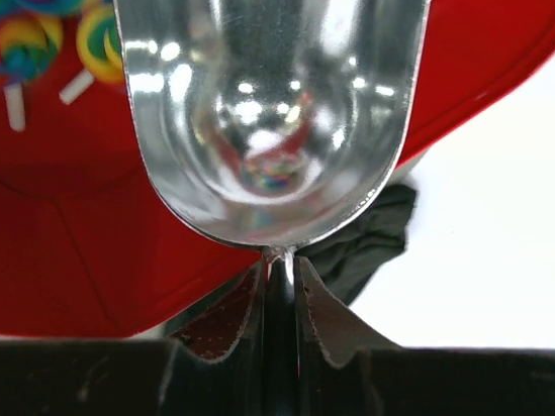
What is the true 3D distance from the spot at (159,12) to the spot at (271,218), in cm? 5.8 centimetres
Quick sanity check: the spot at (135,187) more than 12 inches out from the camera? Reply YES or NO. NO
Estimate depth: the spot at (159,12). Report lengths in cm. 8.8 centimetres
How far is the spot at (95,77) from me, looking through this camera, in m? 0.113 metres
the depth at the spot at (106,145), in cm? 13.5 centimetres
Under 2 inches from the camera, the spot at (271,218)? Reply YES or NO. NO
